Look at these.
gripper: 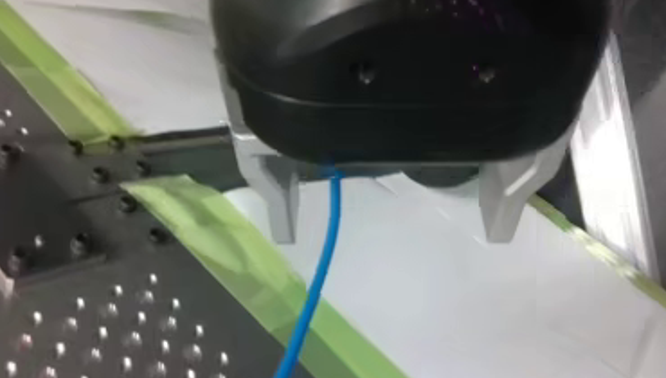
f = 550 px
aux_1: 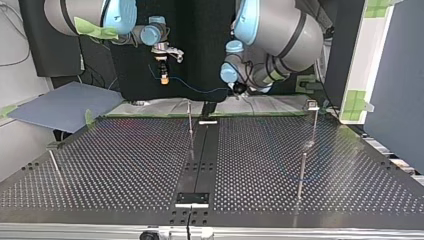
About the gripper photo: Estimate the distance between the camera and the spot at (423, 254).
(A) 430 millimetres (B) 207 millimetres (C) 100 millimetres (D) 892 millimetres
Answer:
A
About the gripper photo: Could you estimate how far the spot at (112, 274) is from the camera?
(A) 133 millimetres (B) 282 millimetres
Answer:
B
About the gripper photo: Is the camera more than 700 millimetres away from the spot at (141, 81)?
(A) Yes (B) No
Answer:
B
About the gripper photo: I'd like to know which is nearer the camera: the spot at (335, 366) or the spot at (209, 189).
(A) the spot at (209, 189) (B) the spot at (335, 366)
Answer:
B
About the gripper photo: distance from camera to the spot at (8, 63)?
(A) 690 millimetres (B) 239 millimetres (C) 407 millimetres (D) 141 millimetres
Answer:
C
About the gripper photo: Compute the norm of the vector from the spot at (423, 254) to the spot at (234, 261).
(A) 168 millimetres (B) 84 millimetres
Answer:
A
